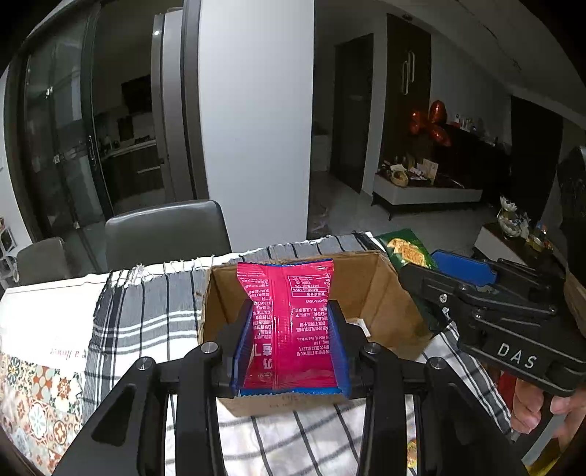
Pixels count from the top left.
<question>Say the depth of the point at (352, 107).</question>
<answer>Roughly 2.414 m.</answer>
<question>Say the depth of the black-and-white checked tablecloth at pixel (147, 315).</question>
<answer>Roughly 0.366 m.</answer>
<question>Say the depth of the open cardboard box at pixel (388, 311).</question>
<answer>Roughly 0.283 m.</answer>
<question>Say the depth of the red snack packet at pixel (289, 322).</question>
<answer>Roughly 0.105 m.</answer>
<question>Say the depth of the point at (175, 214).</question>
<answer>Roughly 0.520 m.</answer>
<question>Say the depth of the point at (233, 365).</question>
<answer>Roughly 0.071 m.</answer>
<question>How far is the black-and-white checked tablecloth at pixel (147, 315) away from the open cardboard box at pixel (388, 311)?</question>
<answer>Looks like 0.430 m.</answer>
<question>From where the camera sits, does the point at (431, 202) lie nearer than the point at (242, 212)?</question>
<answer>No.</answer>
